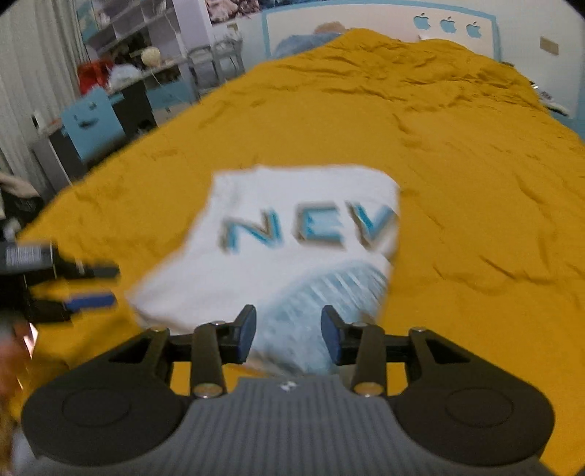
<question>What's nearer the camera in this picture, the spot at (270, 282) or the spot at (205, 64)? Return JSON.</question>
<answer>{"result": "spot at (270, 282)"}</answer>
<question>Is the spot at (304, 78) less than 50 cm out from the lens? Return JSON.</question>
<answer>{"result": false}</answer>
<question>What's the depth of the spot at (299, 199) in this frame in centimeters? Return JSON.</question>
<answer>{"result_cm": 35.9}</answer>
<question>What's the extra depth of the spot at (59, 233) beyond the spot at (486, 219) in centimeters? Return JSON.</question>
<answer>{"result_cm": 14.5}</answer>
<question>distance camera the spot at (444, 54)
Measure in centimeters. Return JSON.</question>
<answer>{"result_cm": 89.0}</answer>
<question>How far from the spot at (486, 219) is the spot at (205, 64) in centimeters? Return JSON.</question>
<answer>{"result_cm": 198.3}</answer>
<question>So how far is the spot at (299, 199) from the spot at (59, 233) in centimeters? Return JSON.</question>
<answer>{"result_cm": 55.3}</answer>
